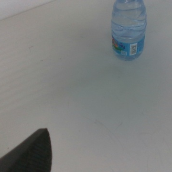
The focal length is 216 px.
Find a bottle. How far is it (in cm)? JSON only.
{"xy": [129, 28], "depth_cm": 37.4}
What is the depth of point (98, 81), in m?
0.435
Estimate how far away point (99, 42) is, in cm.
48.8
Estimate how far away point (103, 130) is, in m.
0.380
